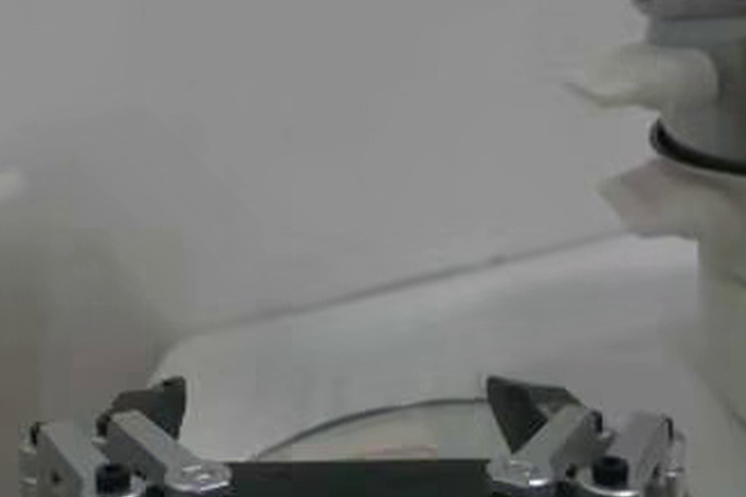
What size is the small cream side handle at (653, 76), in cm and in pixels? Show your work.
True size ≈ 6.1 cm
Endpoints: (579, 71), (717, 82)
Size in pixels = sqrt((717 - 579)^2 + (82 - 71)^2) = 138 px
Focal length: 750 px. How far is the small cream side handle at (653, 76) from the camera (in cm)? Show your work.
Distance = focal length * true size / size in pixels = 750 * 6.1 / 138 = 33.2 cm
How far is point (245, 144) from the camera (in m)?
0.69
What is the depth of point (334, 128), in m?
0.68
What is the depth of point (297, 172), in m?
0.69
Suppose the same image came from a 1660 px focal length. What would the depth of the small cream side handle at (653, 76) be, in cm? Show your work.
Distance = focal length * true size / size in pixels = 1660 * 6.1 / 138 = 73.4 cm
